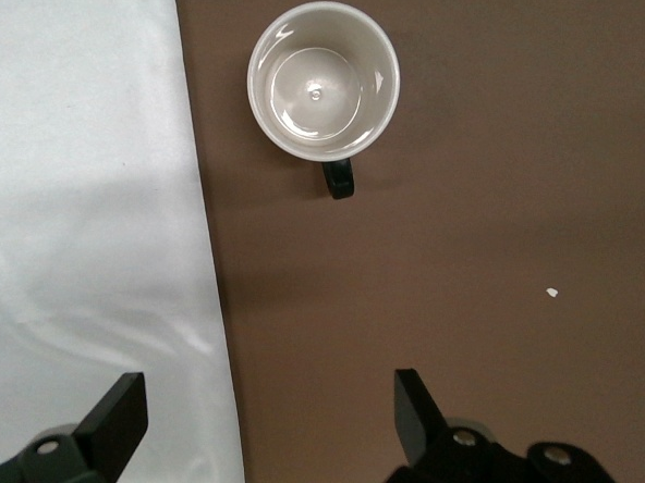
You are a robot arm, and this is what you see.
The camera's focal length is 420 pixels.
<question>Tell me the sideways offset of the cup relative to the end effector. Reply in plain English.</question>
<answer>From here, 33 millimeters to the right.</answer>
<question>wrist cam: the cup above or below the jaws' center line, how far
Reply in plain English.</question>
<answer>It's 160 millimeters up.</answer>
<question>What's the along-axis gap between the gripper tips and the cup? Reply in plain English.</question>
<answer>Still 195 millimeters.</answer>
